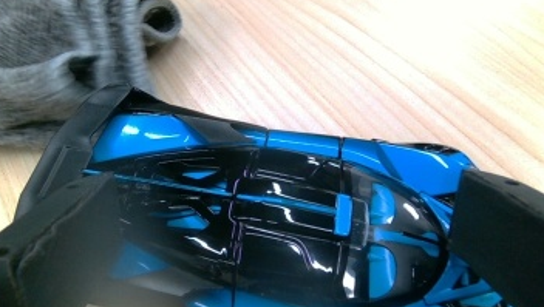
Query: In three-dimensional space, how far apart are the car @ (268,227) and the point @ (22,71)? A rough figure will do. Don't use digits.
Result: one hundred millimetres
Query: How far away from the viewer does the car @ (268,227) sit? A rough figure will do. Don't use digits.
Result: eighty-seven millimetres
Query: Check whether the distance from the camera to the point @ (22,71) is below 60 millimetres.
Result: no
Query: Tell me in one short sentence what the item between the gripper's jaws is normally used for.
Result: It is a model car, normally used for play or display.
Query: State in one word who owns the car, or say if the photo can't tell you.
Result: Unknown
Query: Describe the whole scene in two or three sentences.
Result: A glossy blue and black model car lies on a light wood-grain surface, between the two dark jaws of a gripper. A bunched grey knitted cloth sits in the upper left corner, near the car's rear wing.
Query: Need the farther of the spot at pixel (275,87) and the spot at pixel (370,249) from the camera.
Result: the spot at pixel (275,87)
